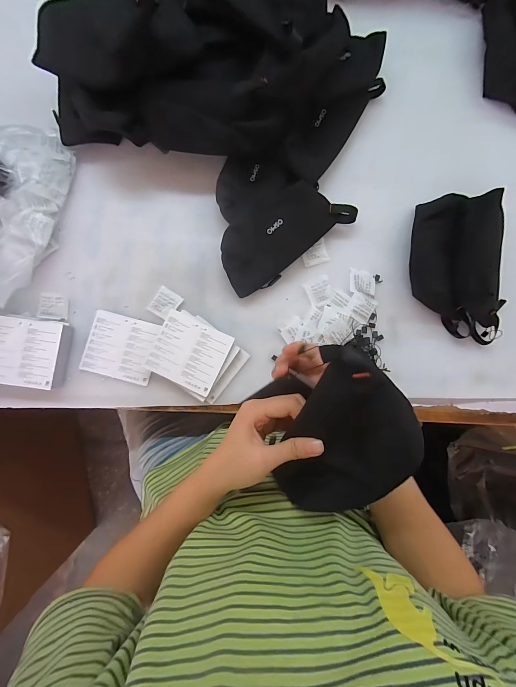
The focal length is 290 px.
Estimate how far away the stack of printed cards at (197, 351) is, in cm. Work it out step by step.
Edge pixels: (161, 326), (238, 372)
Real size ≈ 12.7 cm
Apparent size = √((238 - 161)² + (372 - 326)²) = 90 px
Depth = focal length × real size / apparent size = 290 × 12.7 / 90 = 40.9 cm
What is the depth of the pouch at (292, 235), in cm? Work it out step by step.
Edge pixels: (236, 294), (353, 206)
Real size ≈ 21.4 cm
Apparent size = √((353 - 236)² + (294 - 206)²) = 146 px
Depth = focal length × real size / apparent size = 290 × 21.4 / 146 = 42.5 cm
